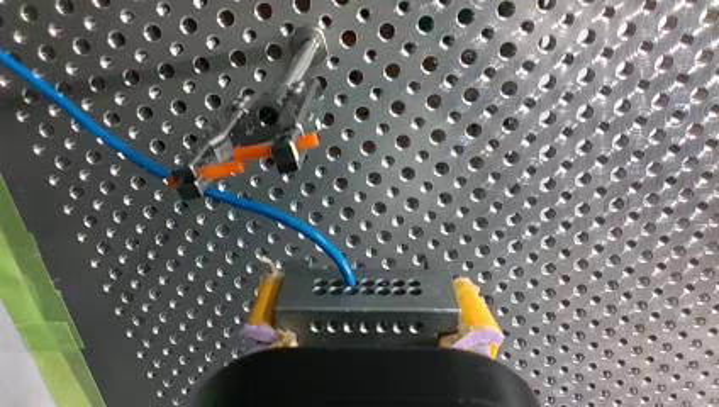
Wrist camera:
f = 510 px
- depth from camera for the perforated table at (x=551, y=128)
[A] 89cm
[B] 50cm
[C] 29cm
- C
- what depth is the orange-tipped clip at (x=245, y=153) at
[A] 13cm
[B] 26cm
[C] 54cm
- A
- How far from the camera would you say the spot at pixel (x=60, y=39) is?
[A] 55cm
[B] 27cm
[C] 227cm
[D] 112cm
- B
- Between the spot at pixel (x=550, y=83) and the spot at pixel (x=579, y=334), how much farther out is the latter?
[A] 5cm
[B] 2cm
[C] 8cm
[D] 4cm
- C
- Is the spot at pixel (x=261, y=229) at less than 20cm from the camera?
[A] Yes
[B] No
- B
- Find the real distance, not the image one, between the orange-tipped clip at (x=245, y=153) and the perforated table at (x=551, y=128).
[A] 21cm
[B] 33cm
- A
